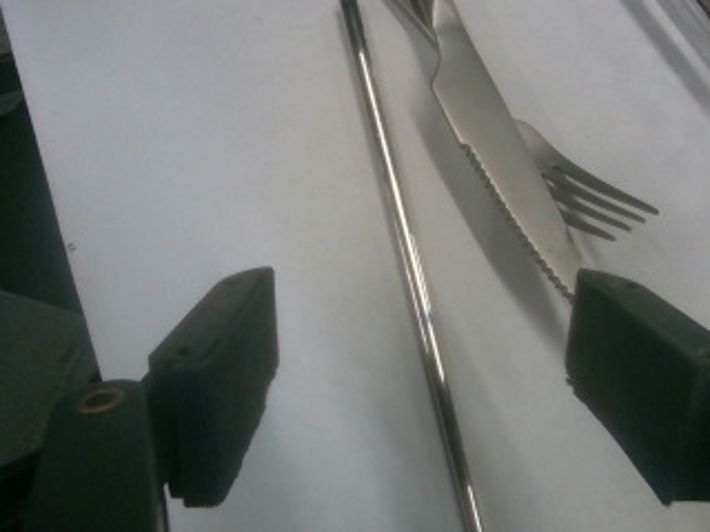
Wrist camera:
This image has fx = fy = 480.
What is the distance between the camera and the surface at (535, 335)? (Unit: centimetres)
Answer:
around 14.6 centimeters
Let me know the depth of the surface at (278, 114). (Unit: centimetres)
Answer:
around 17.1 centimeters
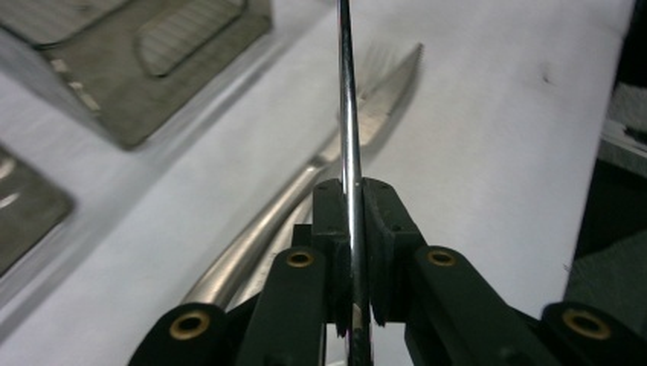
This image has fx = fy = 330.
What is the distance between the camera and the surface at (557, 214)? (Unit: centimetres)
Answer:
around 19.5 centimeters
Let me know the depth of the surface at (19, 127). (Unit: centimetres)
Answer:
around 20.2 centimeters
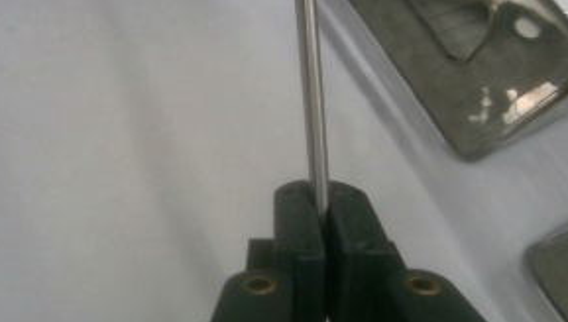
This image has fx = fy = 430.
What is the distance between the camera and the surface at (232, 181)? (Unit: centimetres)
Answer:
around 17.1 centimeters
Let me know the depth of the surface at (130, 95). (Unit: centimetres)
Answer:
around 17.9 centimeters
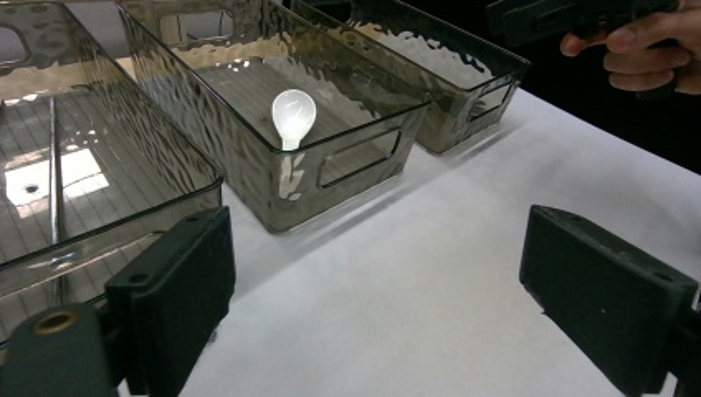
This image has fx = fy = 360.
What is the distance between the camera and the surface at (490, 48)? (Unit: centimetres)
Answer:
around 43.6 centimeters
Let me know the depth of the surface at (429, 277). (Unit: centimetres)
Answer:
around 25.9 centimeters
